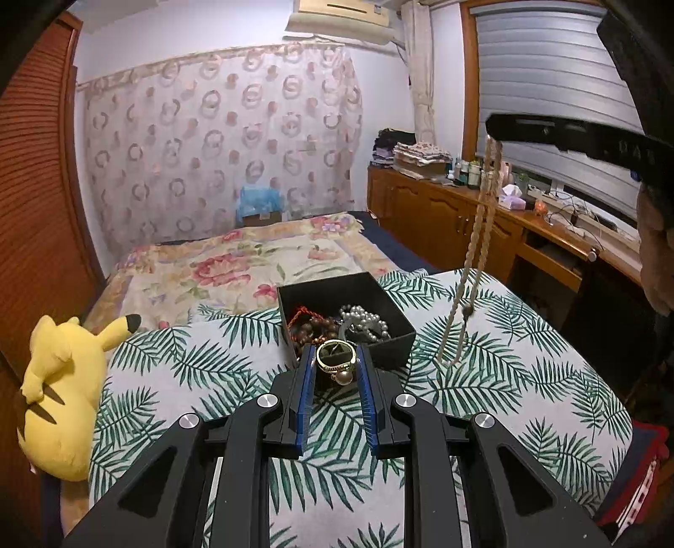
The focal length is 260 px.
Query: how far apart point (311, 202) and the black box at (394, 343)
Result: 202.4 centimeters
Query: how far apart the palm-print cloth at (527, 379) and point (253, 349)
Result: 36.1 centimeters
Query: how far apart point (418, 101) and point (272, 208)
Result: 152.2 centimeters
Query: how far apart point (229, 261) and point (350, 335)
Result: 95.1 centimeters
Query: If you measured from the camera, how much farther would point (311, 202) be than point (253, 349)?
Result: 179.7 centimeters
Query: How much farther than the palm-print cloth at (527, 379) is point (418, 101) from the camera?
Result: 140.8 centimeters
